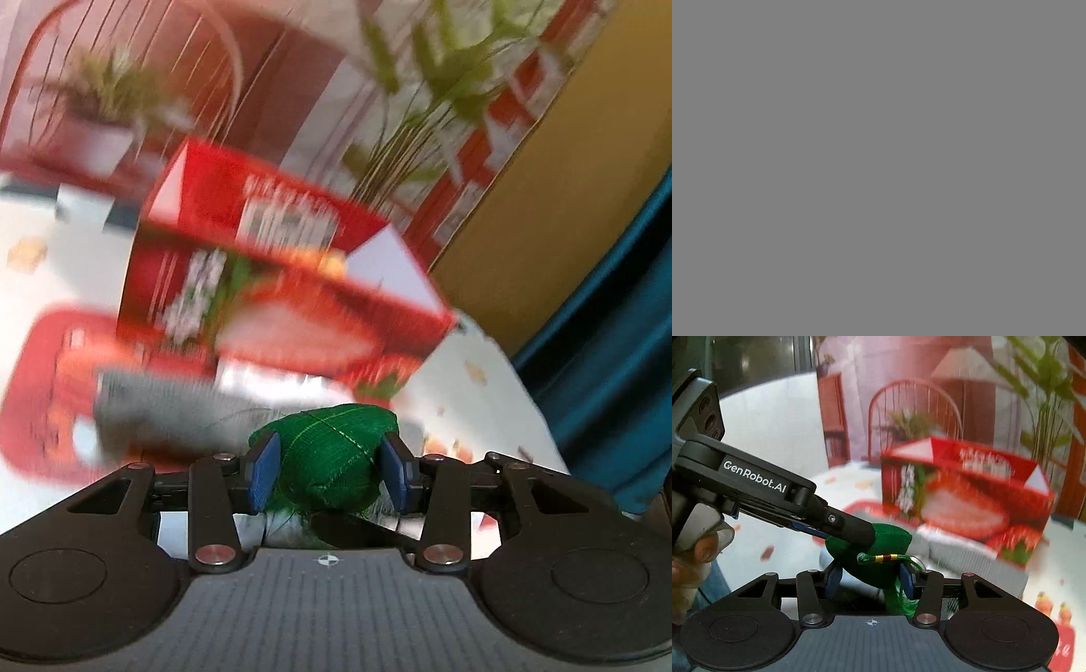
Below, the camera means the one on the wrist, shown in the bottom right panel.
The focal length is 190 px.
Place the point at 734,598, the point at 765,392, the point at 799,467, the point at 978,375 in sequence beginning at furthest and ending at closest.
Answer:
the point at 799,467 > the point at 765,392 > the point at 978,375 > the point at 734,598

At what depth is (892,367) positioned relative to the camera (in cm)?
58.6

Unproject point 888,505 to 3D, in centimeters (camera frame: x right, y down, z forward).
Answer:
(3.3, -2.2, 38.9)

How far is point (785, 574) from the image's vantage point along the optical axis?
27.5 cm

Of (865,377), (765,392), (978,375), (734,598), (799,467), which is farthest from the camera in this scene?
(799,467)

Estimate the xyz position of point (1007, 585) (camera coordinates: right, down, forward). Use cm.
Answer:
(16.7, 8.6, 18.5)

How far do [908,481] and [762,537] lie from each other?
1.020 ft

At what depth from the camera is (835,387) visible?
0.79 metres

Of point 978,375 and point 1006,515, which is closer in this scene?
point 1006,515

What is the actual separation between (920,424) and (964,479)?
49.1 centimetres

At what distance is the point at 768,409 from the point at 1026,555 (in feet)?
4.41

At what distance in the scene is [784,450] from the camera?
110.8 cm

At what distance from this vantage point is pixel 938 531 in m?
0.33

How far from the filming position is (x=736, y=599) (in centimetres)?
5.7

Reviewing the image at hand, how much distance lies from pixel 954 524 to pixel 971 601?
0.27 meters

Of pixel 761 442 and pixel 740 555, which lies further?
pixel 761 442

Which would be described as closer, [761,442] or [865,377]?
[865,377]

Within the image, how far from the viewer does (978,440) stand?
0.55 meters

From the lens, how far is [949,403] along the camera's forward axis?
1.777ft

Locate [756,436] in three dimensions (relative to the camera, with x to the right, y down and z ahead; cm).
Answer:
(-71.4, -49.2, 96.7)

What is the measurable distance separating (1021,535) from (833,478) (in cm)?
53.3

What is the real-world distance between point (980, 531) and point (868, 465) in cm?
49.9

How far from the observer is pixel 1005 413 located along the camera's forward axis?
1.436 feet
